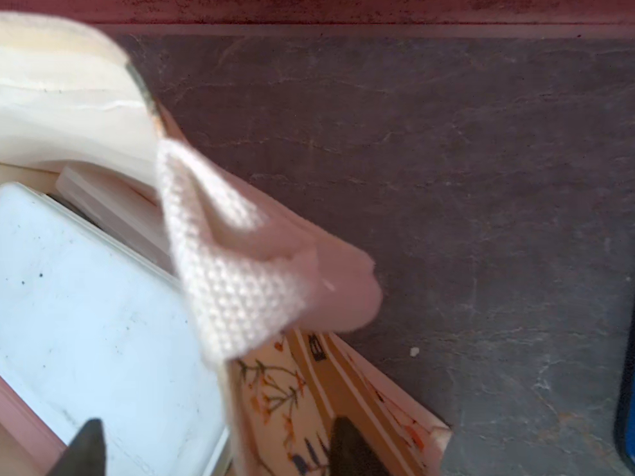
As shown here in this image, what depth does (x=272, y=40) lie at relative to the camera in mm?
469

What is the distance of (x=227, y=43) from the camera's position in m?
0.476

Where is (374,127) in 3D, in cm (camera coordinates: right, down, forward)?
(4.8, -9.8, 42.4)

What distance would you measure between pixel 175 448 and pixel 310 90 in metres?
0.360

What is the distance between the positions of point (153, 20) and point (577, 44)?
457mm

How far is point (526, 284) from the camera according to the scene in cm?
37.0

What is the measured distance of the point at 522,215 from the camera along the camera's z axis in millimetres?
387

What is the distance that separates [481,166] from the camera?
0.402 m

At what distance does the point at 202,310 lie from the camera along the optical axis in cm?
6.6

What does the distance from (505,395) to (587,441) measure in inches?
1.85

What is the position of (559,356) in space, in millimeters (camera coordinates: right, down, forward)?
(157, 74, 354)

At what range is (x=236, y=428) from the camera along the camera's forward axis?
69mm

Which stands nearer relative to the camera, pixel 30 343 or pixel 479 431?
pixel 30 343

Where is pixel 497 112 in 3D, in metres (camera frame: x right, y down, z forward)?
(0.147, -0.104, 0.417)

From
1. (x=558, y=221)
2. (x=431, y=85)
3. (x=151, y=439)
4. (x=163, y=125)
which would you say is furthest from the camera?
(x=431, y=85)

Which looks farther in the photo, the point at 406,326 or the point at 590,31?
the point at 590,31

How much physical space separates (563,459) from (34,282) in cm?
33.9

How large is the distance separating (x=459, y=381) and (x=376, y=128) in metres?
0.208

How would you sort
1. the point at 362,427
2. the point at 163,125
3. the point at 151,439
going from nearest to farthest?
the point at 163,125
the point at 362,427
the point at 151,439

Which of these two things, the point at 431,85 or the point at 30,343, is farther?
the point at 431,85

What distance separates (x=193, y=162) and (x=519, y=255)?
13.76 inches

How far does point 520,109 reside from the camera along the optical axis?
415mm

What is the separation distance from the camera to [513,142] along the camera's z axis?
40.6cm
